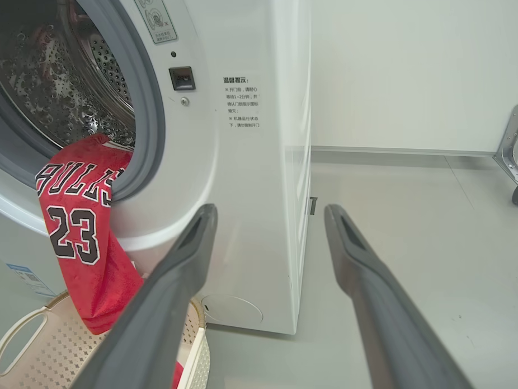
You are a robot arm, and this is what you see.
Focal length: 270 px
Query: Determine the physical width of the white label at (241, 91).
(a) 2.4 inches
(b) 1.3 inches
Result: (b) 1.3 inches
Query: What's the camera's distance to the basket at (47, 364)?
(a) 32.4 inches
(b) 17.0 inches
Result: (b) 17.0 inches
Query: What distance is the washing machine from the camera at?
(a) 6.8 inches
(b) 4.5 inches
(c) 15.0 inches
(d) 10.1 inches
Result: (d) 10.1 inches
